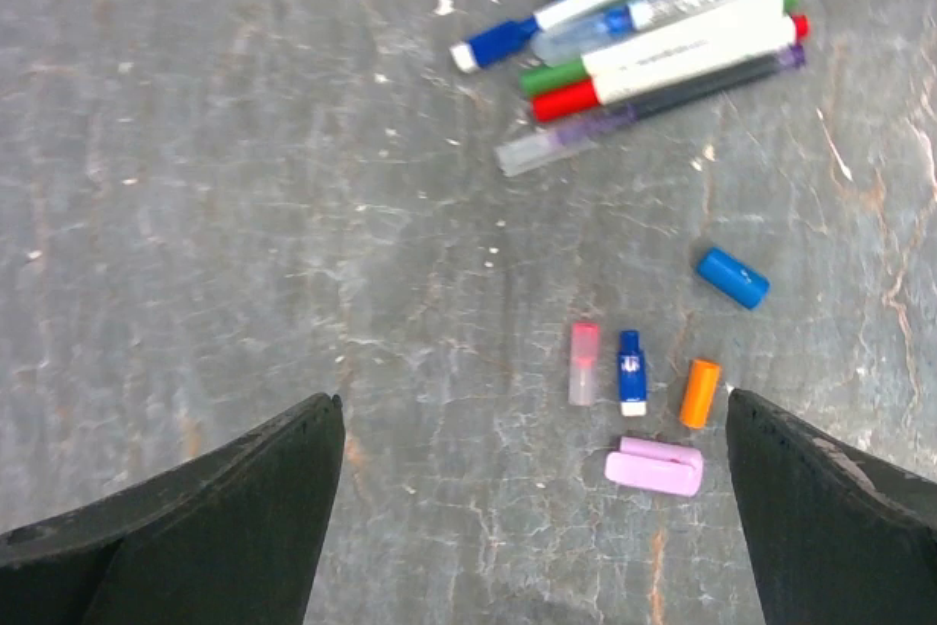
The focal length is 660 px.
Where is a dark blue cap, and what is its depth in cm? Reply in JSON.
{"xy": [721, 270], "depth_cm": 29.2}
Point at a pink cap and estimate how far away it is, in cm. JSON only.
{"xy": [652, 465], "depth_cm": 30.7}
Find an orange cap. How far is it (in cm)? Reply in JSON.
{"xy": [703, 381], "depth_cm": 30.6}
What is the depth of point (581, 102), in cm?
29.7
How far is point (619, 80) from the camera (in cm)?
29.1
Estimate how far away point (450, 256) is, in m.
0.328
